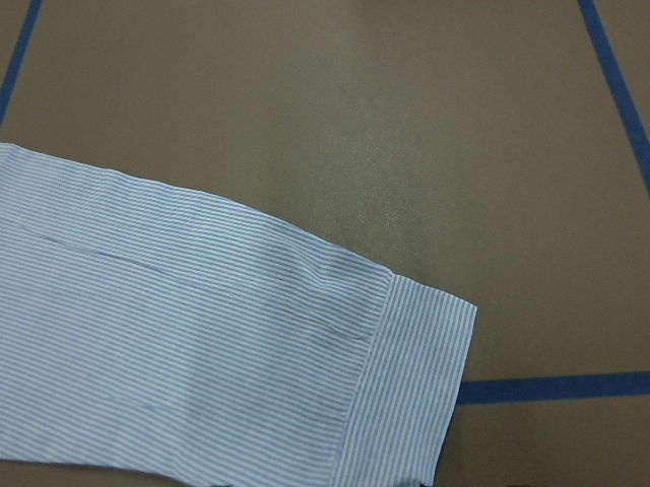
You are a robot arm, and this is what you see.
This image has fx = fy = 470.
What's the z-distance of the spot at pixel x=591, y=202 from the camera? Use metres. Digits only. 0.248
How far away from the viewer does the spot at pixel x=346, y=211 sit? Use metres. Digits only. 0.262
For this image, determine the depth of the spot at pixel x=293, y=343. Use metres. Digits only. 0.233
